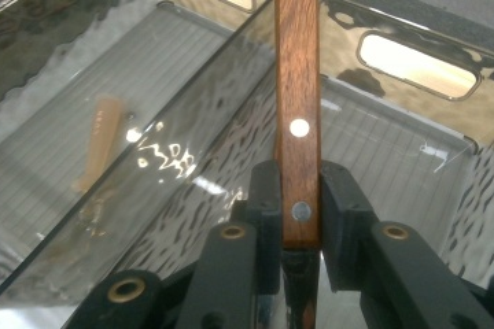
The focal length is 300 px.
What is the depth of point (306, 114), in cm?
8.9
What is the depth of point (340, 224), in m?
0.074
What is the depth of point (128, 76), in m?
0.272
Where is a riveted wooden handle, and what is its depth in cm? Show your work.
Position in the image: (305, 23)
Edge pixels: (278, 124), (318, 123)
Apparent span = √((318 - 278)² + (124 - 123)²) = 40 px
True span ≈ 1.2 cm
Distance = focal length × true span / apparent span = 300 × 1.2 / 40 = 9.0 cm
